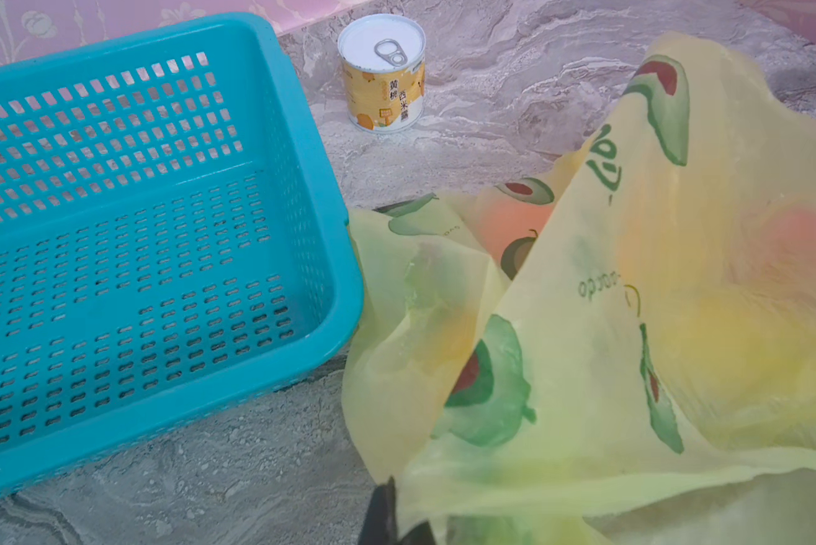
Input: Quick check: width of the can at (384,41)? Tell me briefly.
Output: Approximately 2.7 in.
